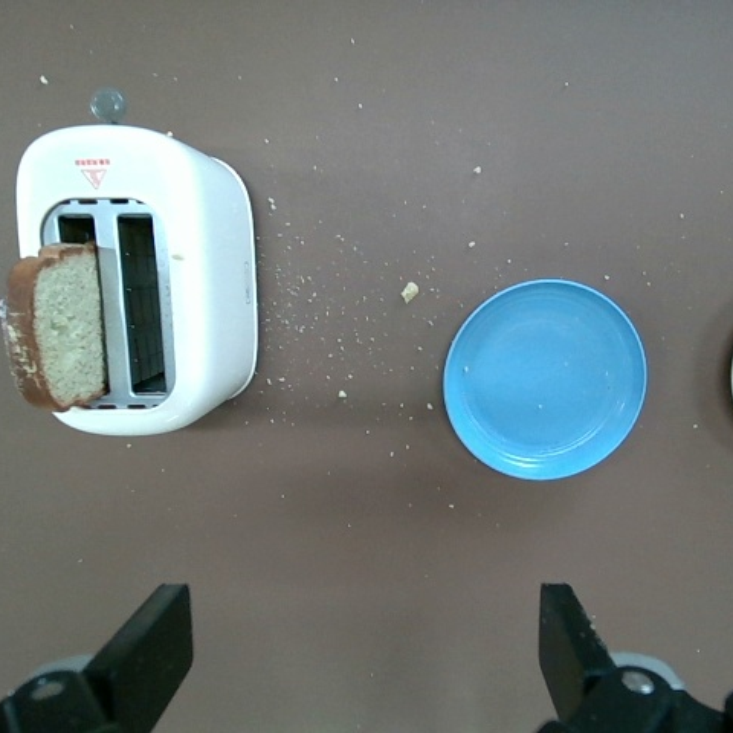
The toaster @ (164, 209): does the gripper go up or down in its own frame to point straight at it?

It's up.

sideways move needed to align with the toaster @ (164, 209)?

Probably 158 mm left.

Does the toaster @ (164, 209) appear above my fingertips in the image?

Yes.

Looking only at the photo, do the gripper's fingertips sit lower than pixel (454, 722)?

No.

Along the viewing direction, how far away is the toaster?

Its depth is about 409 mm.

